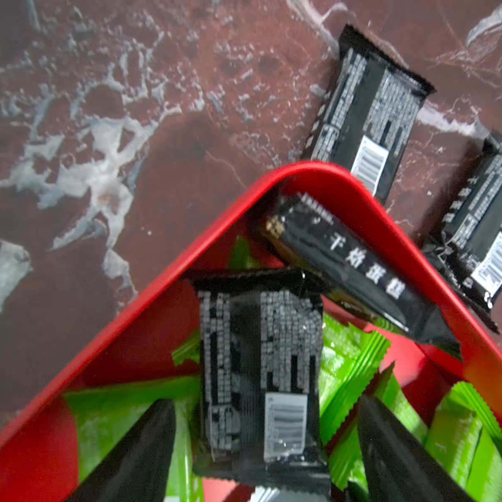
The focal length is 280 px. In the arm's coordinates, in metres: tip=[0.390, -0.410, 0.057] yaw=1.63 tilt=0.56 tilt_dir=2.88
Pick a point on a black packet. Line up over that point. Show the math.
Black packet: at (256, 347)
Spot straight below the gripper: (263, 405)
Error right in the image: about -0.003 m
Error up in the image: about 0.020 m
Image right, in the arm's axes = (cos(yaw), sin(yaw)) = (cos(1.63), sin(1.63)) = (-0.059, 0.998)
Image up, in the arm's axes = (-sin(yaw), cos(yaw)) = (-0.998, -0.059)
Move = error right * image right + error up * image up = -0.003 * (-0.059, 0.998) + 0.020 * (-0.998, -0.059) = (-0.020, -0.004) m
Target = tip + move = (0.390, -0.410) + (-0.020, -0.004) = (0.370, -0.414) m
Length of the move = sqrt((-0.020)^2 + (-0.004)^2) = 0.02040 m
Lined up already (within 0.02 m)? 0.02040 >= 0.02, so no
